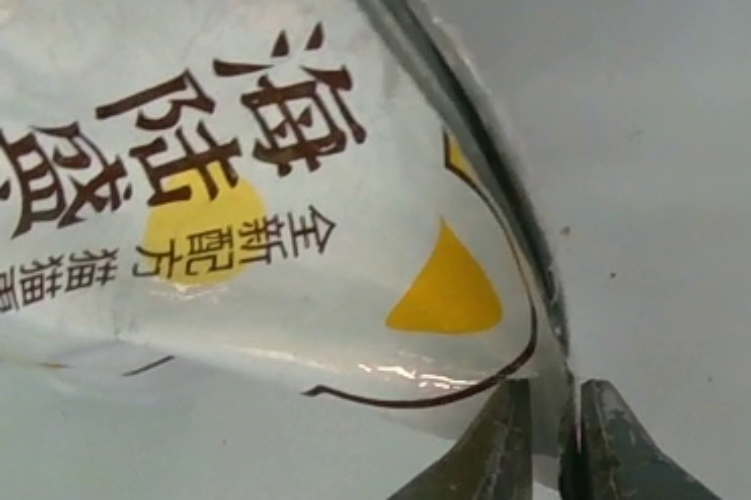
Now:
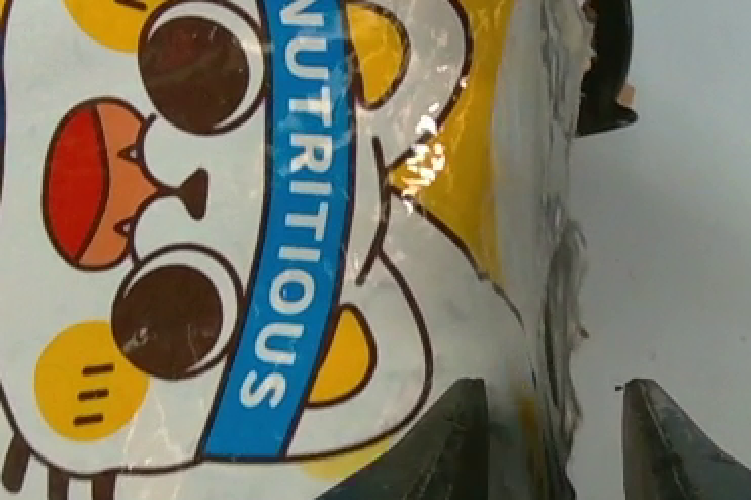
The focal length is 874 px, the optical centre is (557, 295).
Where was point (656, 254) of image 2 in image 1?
out of view
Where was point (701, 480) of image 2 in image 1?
on the gripper
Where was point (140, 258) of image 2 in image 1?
out of view
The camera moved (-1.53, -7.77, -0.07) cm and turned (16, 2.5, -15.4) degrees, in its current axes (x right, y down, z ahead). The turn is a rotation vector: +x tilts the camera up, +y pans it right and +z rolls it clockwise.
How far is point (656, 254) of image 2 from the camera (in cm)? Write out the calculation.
Match in image 1: out of view, so can't triangulate
Estimated depth ≈ 56.9 cm
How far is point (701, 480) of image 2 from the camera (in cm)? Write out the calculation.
Match in image 1: it moves with the camera, so can't triangulate
Estimated depth ≈ 9.7 cm
